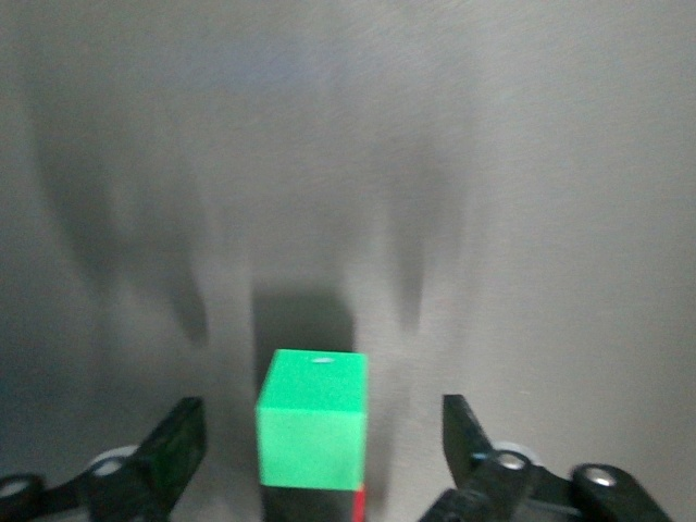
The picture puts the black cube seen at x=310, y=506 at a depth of 208mm.
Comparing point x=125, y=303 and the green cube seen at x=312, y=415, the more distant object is point x=125, y=303.
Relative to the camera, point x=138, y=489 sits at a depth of 92mm.
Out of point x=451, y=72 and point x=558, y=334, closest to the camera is point x=451, y=72.
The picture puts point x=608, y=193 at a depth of 171mm.
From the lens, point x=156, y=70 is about 151mm away.
